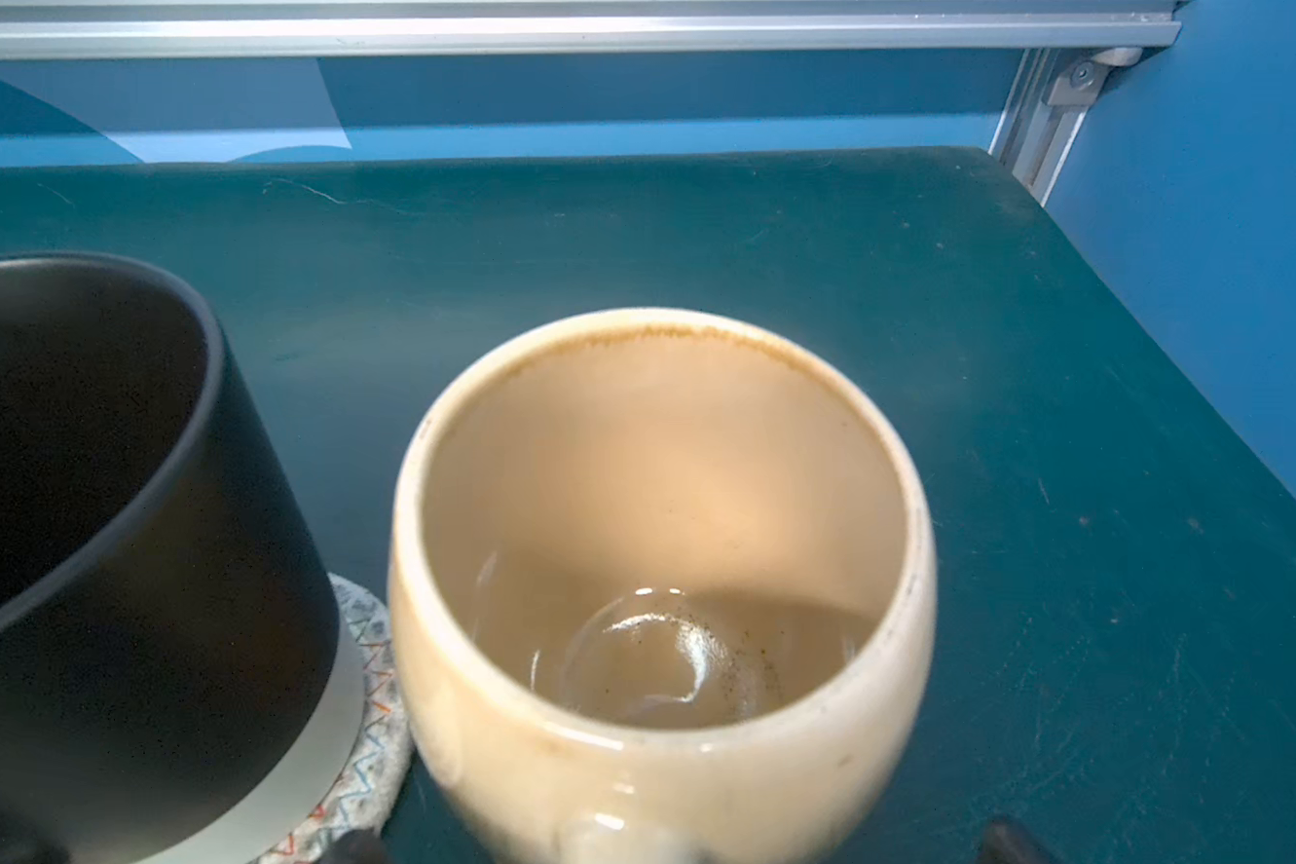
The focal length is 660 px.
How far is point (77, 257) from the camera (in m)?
0.121
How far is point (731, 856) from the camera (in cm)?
9.1
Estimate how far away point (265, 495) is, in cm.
11.6
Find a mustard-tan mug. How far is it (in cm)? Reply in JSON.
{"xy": [666, 474], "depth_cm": 15.6}
